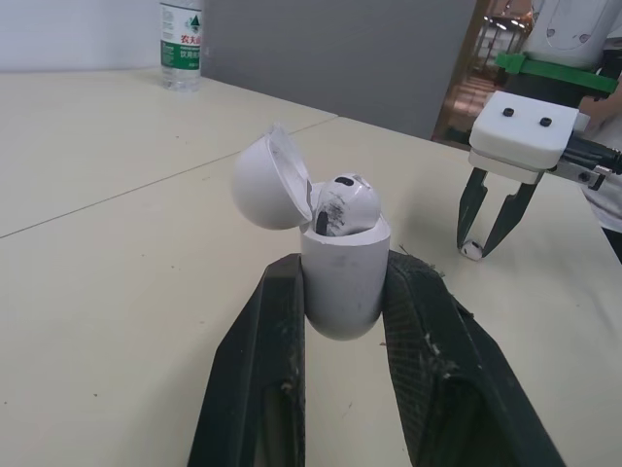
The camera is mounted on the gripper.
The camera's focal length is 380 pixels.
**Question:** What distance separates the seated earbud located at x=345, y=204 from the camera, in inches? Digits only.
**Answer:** 3.1

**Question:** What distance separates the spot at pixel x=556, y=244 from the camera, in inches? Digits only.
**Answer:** 14.5

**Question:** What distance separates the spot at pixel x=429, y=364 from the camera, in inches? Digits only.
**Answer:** 2.4

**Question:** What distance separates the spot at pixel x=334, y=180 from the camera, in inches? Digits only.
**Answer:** 3.3

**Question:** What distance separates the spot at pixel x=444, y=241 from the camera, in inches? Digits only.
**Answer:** 12.8

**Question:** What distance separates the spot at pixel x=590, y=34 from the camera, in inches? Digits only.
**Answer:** 8.6

